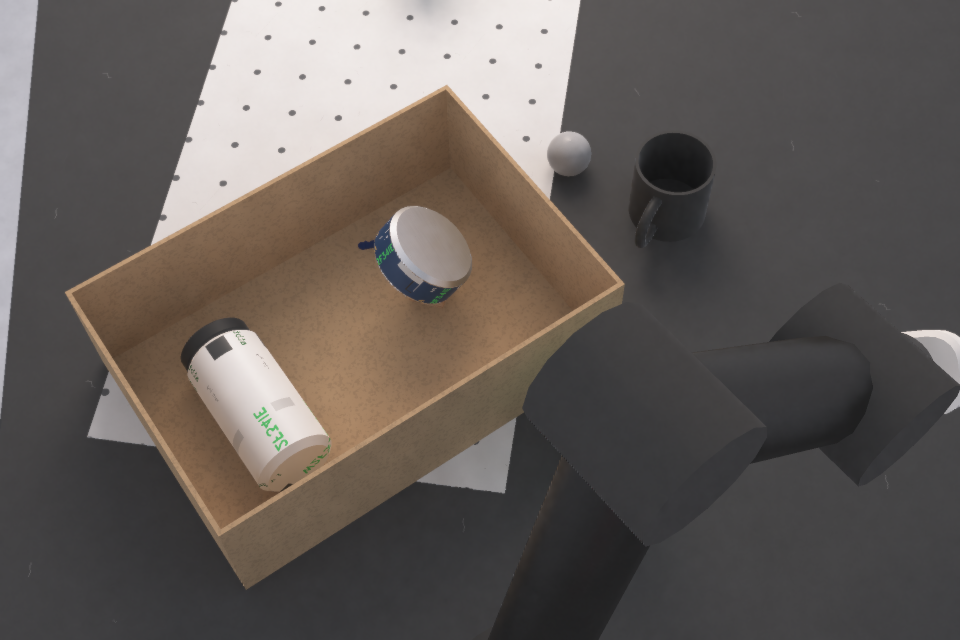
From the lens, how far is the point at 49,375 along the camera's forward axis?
1185 millimetres

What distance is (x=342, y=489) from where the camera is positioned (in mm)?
1048

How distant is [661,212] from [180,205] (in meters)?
0.461

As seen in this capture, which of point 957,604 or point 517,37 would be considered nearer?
point 957,604

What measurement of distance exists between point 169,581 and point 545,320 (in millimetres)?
398

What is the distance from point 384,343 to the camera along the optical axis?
1192mm

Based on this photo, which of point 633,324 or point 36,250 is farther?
point 36,250

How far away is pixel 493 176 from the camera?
1201mm

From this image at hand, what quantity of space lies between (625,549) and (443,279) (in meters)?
0.499

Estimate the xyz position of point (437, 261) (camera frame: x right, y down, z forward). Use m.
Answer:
(-0.037, -0.050, 1.135)

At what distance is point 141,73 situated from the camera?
1.362 metres

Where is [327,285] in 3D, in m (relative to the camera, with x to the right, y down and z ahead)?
(-0.141, -0.032, 1.224)

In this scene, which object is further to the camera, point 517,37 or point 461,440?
point 517,37

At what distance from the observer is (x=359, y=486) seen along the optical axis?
106.3 cm

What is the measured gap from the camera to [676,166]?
126.0 cm

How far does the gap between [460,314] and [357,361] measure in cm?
10.4

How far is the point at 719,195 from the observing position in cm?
127.3
